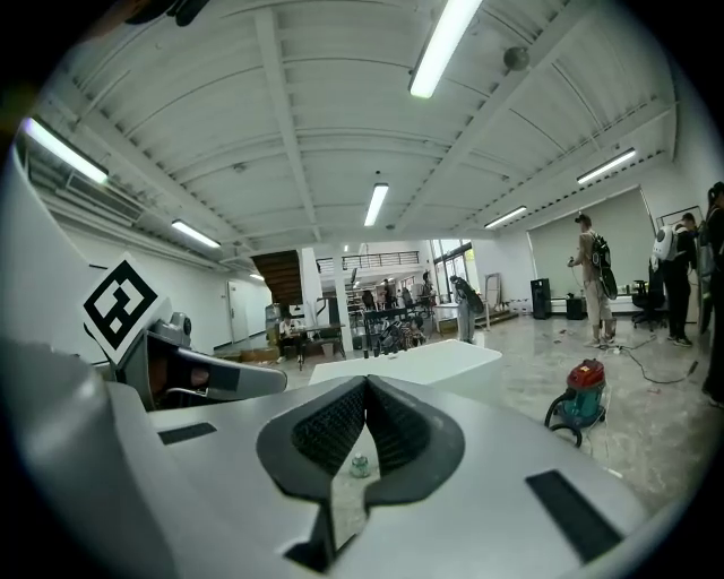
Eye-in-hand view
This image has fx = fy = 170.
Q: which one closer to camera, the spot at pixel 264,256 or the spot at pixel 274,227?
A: the spot at pixel 274,227
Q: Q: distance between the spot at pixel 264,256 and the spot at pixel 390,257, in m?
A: 3.64 m
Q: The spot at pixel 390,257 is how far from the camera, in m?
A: 4.87 m
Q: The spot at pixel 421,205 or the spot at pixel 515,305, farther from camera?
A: the spot at pixel 515,305
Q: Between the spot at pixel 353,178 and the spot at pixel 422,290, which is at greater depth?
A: the spot at pixel 422,290
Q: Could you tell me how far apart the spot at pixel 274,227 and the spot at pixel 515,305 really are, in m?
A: 6.68 m
